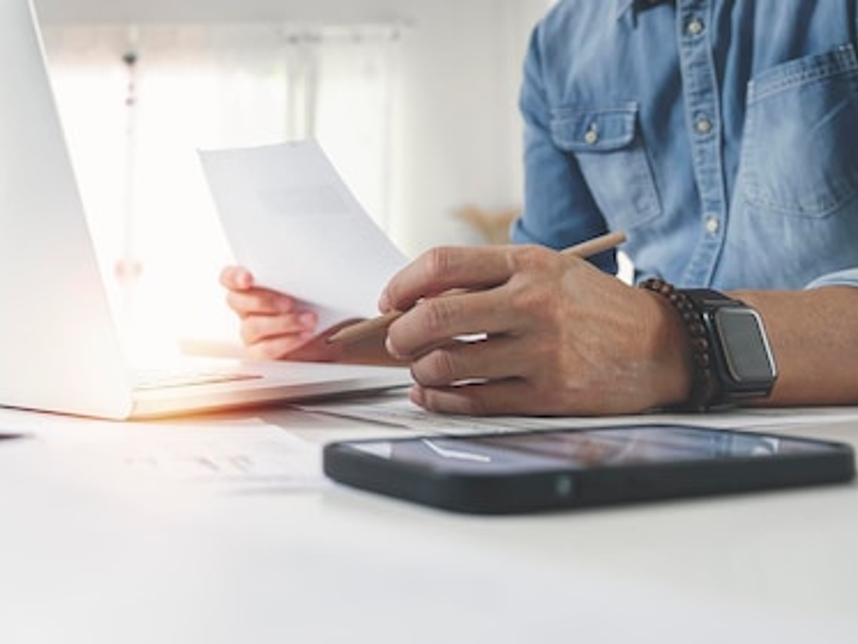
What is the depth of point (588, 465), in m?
0.355
